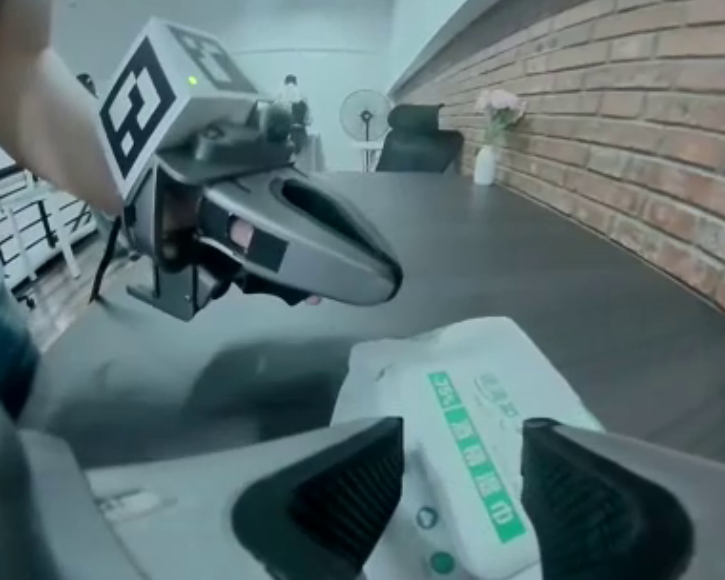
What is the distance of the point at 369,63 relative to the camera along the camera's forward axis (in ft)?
12.624

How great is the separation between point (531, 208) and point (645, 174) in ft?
0.987

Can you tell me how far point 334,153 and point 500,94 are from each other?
163.18 inches

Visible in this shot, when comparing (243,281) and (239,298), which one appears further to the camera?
(239,298)

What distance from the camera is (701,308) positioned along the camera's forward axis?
0.673ft

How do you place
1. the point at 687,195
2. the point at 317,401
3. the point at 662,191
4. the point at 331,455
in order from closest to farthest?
the point at 331,455 < the point at 317,401 < the point at 687,195 < the point at 662,191

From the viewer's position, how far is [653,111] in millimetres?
263

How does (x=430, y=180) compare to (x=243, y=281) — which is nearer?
(x=243, y=281)

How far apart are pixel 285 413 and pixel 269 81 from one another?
17.127 ft

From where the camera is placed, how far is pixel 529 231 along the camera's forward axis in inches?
17.90

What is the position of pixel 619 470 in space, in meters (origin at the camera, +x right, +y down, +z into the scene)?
(0.059, 0.048, 0.046)

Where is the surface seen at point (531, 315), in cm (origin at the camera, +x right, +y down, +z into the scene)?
(16.3, 2.8, 24.8)

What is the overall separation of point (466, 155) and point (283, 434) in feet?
4.466

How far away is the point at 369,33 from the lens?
3644mm

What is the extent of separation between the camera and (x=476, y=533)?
0.085 meters

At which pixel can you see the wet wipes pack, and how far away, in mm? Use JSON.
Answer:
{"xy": [468, 437], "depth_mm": 117}

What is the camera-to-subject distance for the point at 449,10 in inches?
36.32

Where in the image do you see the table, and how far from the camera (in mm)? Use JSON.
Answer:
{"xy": [649, 292], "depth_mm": 252}

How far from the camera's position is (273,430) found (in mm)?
177
